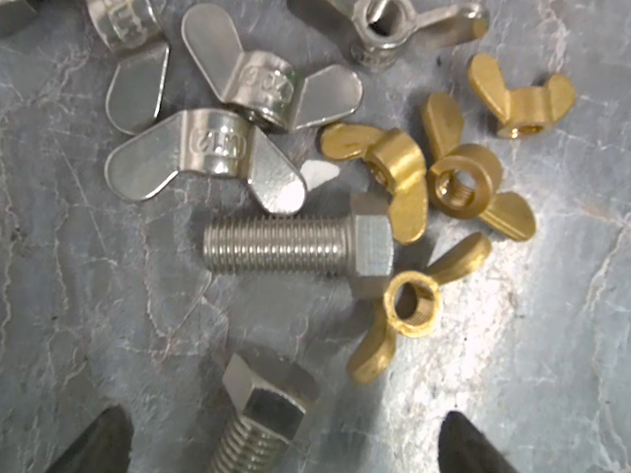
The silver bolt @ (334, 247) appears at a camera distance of 10.3 cm.
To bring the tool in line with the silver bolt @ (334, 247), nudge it right.
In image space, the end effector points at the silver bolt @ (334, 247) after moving up.
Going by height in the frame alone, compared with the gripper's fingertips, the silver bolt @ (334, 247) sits higher.
